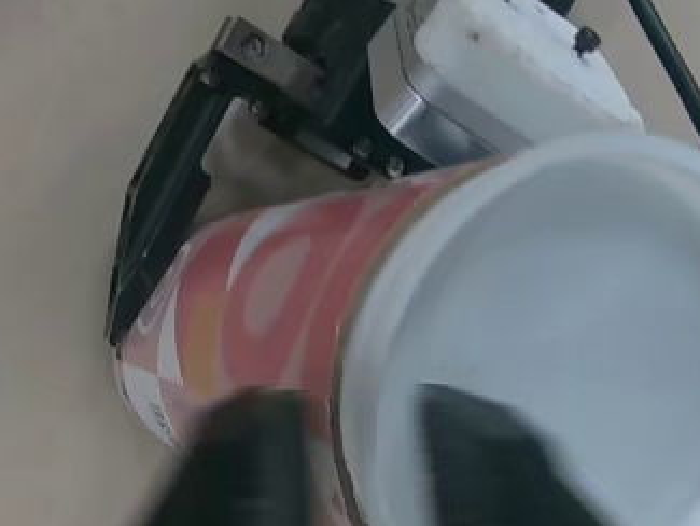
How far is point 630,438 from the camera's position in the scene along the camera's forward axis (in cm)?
11.8

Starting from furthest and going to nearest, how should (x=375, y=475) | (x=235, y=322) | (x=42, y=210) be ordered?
1. (x=42, y=210)
2. (x=235, y=322)
3. (x=375, y=475)

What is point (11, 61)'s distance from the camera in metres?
0.214

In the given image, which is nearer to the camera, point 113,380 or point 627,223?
point 627,223

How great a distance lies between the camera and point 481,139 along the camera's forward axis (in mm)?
154

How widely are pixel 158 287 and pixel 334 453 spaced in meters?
0.108

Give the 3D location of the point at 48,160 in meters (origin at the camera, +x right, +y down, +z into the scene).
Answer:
(-0.078, -0.027, 0.217)

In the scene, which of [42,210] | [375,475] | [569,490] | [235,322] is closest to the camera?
[569,490]

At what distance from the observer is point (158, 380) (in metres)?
0.175

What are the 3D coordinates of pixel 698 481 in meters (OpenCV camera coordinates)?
(0.049, 0.031, 0.121)

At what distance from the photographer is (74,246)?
0.219 m

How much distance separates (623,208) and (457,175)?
0.021 m

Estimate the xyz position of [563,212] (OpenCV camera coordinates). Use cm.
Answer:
(2.6, -0.6, 10.6)

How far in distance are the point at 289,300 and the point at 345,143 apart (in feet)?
0.226

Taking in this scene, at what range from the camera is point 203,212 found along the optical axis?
0.237m

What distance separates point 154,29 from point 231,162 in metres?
0.041

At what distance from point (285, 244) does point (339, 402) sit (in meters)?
0.045

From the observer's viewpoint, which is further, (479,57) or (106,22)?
(106,22)

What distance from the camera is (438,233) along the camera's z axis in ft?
0.323

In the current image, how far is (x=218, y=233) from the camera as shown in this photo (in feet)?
0.581

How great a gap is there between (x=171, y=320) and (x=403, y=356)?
0.271ft

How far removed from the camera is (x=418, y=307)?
104mm

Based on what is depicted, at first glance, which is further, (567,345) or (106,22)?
(106,22)
